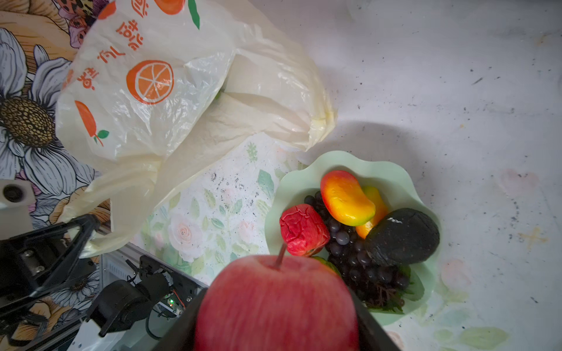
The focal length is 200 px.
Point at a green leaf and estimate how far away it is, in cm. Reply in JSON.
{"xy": [483, 338], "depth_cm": 26.9}
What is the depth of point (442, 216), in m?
0.27
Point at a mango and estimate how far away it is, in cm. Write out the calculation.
Position in the image: (350, 206)
Edges: (328, 211), (360, 187)
Size in the image = sqrt((360 - 328)**2 + (211 - 187)**2) = 40 px
True size ~ 4.8 cm
Depth = focal length * true size / size in the image = 200 * 4.8 / 40 = 24.0 cm
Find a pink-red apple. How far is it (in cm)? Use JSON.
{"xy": [270, 309], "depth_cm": 6.0}
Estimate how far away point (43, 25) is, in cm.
43.9
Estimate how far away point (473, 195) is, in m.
0.26
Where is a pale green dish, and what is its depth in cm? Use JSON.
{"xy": [383, 174], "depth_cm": 25.1}
